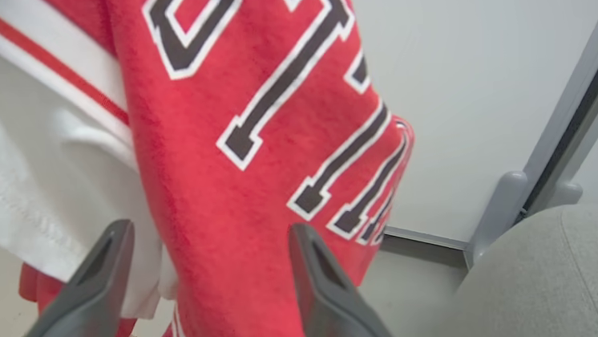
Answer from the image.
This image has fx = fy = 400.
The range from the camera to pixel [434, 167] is 73.3 cm.
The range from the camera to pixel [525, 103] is 66.2 cm.
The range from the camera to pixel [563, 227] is 42.8 cm.
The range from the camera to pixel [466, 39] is 63.2 cm.
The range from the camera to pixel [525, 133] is 68.2 cm.
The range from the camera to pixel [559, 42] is 61.7 cm.
